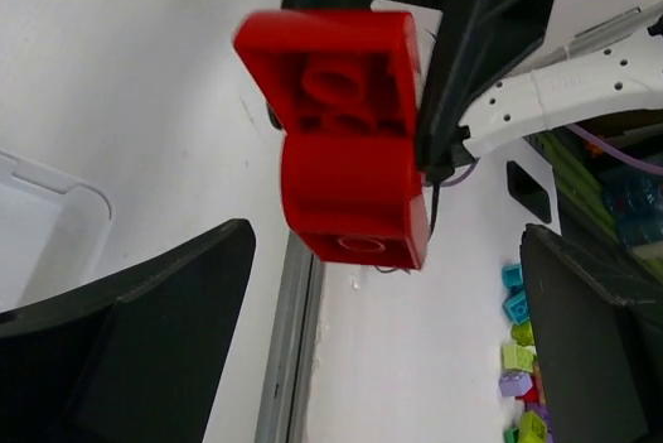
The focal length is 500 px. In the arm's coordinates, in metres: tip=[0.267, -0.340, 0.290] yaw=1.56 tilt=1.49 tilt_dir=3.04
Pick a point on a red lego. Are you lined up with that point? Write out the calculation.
Red lego: pixel (338, 72)
Where the gripper would land if lowered vertically: (68, 362)
Offset right in the image ~ -0.052 m, ignoring height (the point only appears right of the landing spot because of the viewpoint)
Offset up in the image ~ 0.004 m
Image right, in the arm's axes = (cos(yaw), sin(yaw)) = (cos(1.56), sin(1.56)) = (0.011, 1.000)
Image up, in the arm's axes = (-sin(yaw), cos(yaw)) = (-1.000, 0.011)
Move = offset right * image right + offset up * image up = -0.052 * (0.011, 1.000) + 0.004 * (-1.000, 0.011) = (-0.005, -0.052) m
New position = tip + move = (0.267, -0.340) + (-0.005, -0.052) = (0.262, -0.392) m
Distance to move = sqrt((-0.005)**2 + (-0.052)**2) = 0.052 m
Lined up (within 0.02 m)? 0.052 >= 0.02, so no
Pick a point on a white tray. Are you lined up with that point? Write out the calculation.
White tray: pixel (54, 218)
Where the gripper would land if lowered vertically: (68, 362)
Offset right in the image ~ -0.039 m
Offset up in the image ~ 0.084 m
Image right, in the arm's axes = (cos(yaw), sin(yaw)) = (cos(1.56), sin(1.56)) = (0.011, 1.000)
Image up, in the arm's axes = (-sin(yaw), cos(yaw)) = (-1.000, 0.011)
Move = offset right * image right + offset up * image up = -0.039 * (0.011, 1.000) + 0.084 * (-1.000, 0.011) = (-0.084, -0.038) m
New position = tip + move = (0.267, -0.340) + (-0.084, -0.038) = (0.183, -0.378) m
Distance to move = sqrt((-0.084)**2 + (-0.038)**2) = 0.092 m
Lined up (within 0.02 m)? 0.092 >= 0.02, so no
